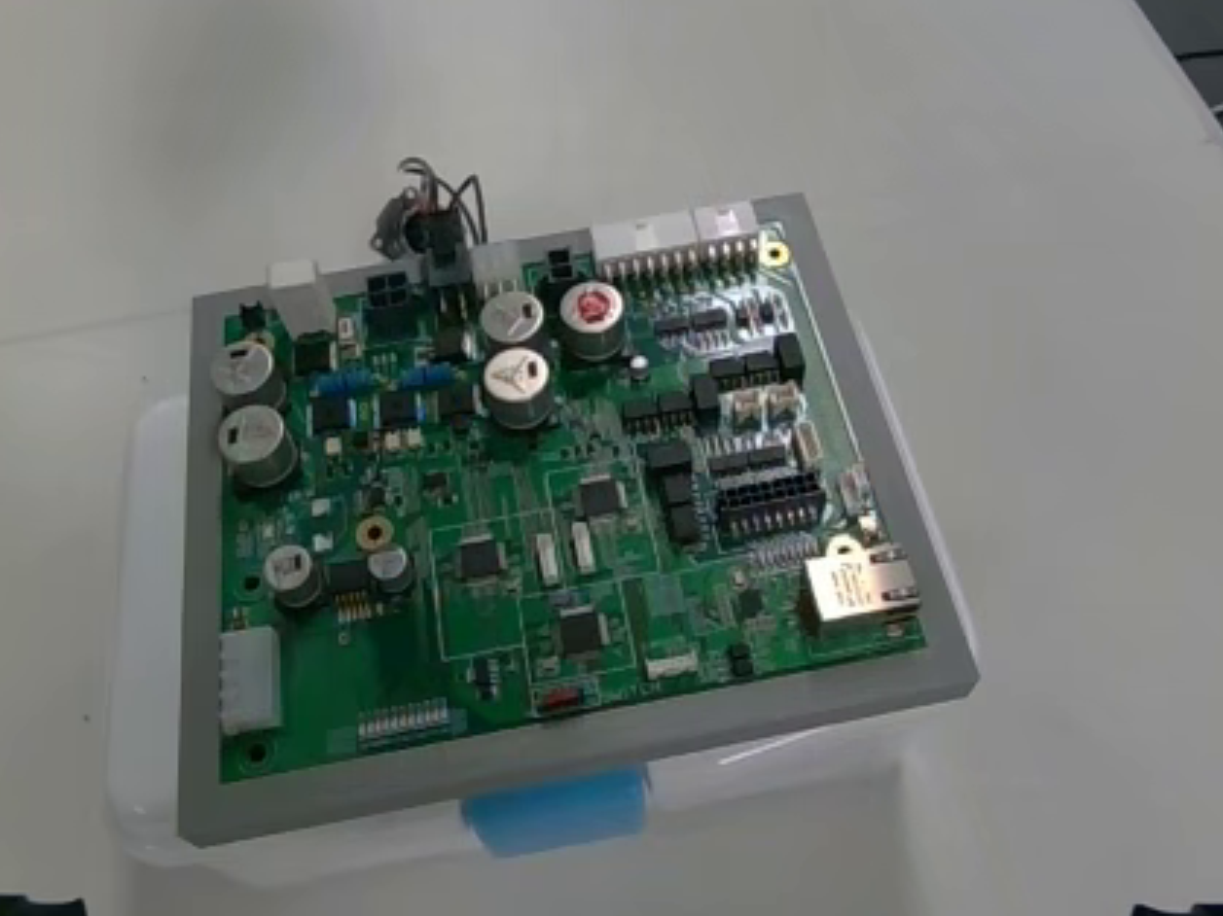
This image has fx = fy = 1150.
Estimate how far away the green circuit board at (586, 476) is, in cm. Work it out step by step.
Physical size ≈ 16.8 cm
Edges: (224, 543), (850, 428)
Size in the image = sqrt((850 - 224)^2 + (543 - 428)^2) = 636 px
Distance from the camera = focal length * physical size / size in the image = 1150 * 16.8 / 636 = 30.4 cm
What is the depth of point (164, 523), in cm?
34.3
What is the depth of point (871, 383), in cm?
31.7
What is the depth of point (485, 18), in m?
0.645
